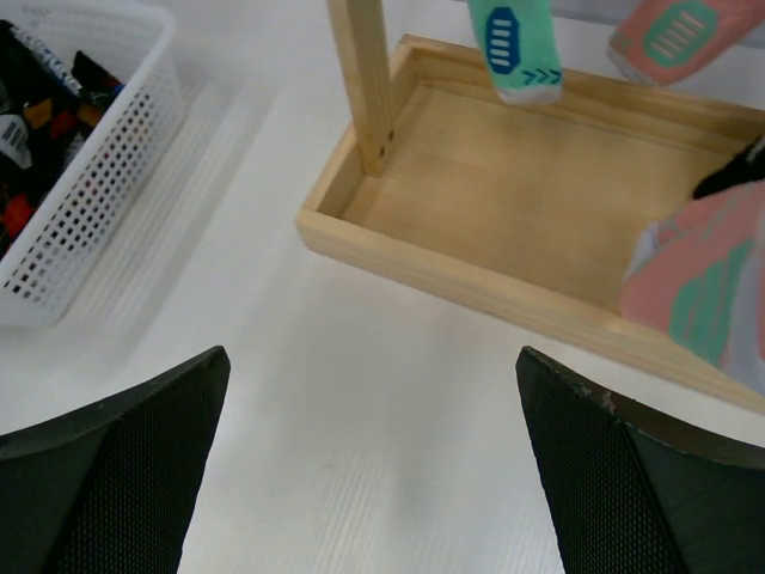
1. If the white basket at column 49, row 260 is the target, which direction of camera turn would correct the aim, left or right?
Left
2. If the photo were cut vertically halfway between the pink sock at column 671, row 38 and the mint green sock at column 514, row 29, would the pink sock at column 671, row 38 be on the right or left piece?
Right
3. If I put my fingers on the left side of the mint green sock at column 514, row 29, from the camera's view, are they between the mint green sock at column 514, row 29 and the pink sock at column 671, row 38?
No
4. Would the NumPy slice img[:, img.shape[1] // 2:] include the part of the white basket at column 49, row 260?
No
